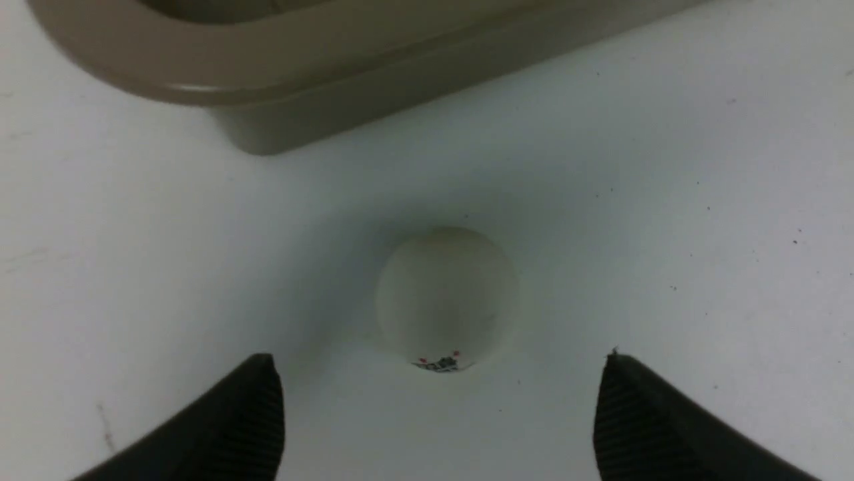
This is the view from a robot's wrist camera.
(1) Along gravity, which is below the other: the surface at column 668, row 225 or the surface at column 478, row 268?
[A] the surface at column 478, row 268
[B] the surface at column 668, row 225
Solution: [B]
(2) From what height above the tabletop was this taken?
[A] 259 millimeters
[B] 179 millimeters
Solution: [B]
